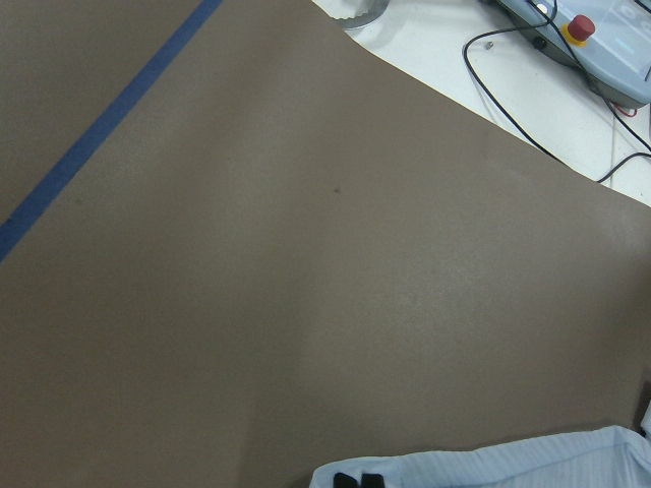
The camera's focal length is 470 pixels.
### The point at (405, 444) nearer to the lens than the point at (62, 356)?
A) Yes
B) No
B

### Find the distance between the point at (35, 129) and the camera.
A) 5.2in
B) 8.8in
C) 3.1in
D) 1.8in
B

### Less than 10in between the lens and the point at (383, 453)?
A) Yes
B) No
A

